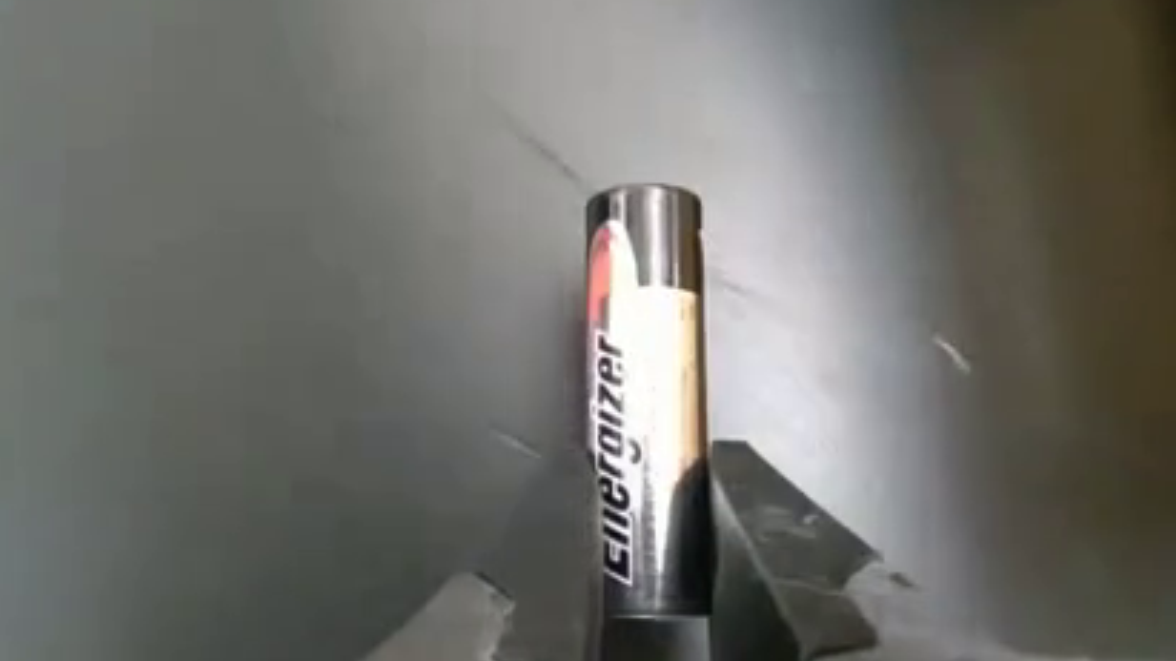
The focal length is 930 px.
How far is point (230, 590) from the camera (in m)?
0.123
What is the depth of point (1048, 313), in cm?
13.2
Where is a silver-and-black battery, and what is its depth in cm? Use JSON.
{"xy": [648, 364], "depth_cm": 10.8}
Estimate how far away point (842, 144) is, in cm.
14.0
